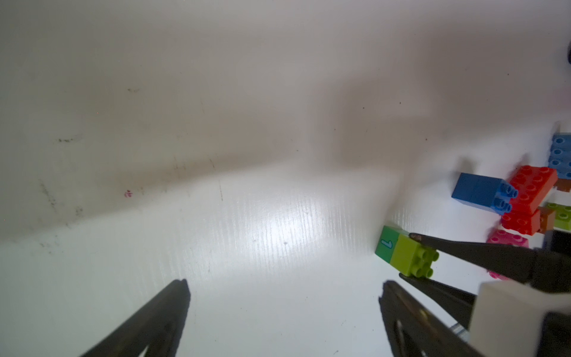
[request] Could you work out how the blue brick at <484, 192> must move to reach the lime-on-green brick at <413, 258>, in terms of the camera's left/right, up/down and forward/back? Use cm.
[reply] left 10.2 / down 5.6 / back 3.4
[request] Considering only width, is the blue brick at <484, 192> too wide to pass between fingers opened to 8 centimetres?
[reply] No.
